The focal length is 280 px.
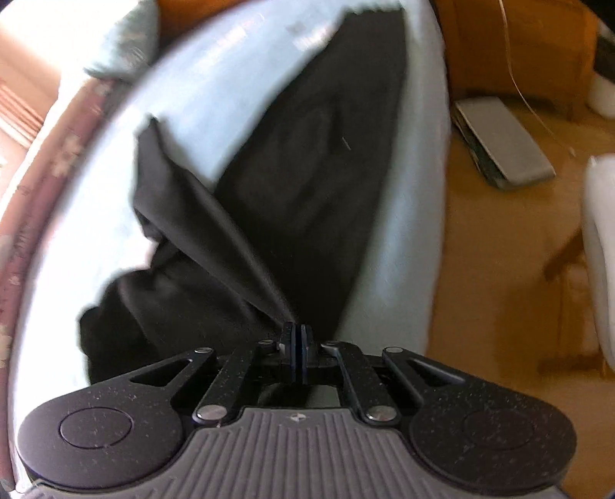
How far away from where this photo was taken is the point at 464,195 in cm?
59.0

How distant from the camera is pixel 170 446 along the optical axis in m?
0.043

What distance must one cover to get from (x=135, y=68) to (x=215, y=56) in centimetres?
47.7

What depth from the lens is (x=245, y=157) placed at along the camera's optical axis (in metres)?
0.280

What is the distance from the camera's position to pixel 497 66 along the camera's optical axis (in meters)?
0.476

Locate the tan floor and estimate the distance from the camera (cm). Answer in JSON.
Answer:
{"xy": [499, 250], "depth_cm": 51.5}

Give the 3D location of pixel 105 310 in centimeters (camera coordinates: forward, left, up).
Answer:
(20.8, 16.9, -4.2)

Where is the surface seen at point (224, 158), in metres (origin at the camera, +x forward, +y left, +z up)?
(0.306, 0.084, 0.120)

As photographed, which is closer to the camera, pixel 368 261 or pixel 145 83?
pixel 368 261

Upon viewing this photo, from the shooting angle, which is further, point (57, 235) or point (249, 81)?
point (57, 235)

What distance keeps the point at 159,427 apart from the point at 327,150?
9.59 inches

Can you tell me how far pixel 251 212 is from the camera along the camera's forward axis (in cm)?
24.4

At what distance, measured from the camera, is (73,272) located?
402mm

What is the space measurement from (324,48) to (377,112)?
191 mm

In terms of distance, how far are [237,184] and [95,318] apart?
18.6 centimetres

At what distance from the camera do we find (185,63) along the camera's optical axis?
0.593m

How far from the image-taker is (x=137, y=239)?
12.83 inches

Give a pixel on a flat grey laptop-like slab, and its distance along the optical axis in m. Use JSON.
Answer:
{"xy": [504, 141], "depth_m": 0.530}

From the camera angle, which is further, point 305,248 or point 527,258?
point 527,258
